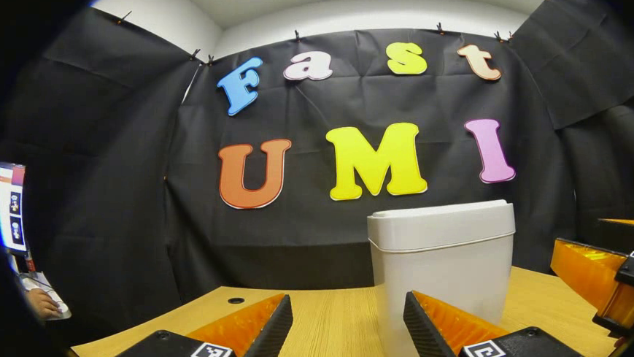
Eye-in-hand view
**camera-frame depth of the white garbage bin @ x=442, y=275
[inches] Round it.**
8 in

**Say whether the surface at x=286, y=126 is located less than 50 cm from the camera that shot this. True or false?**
false

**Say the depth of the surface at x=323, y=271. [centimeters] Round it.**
71 cm

